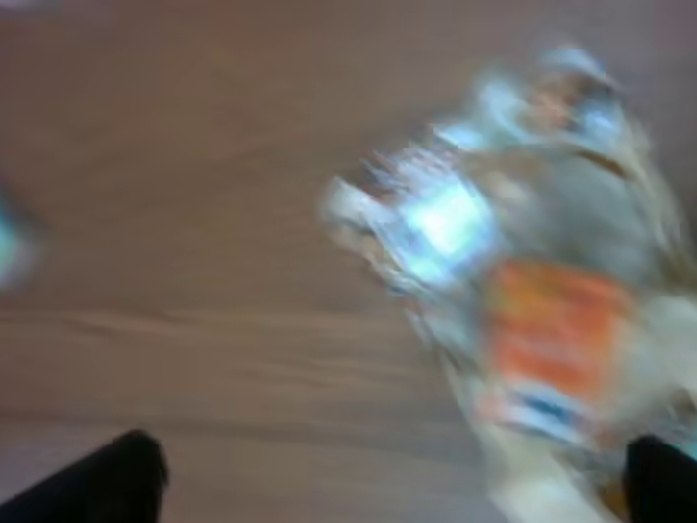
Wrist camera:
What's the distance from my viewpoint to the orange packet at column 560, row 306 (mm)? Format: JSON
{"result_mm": 201}
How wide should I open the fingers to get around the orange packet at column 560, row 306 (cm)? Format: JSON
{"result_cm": 4.9}
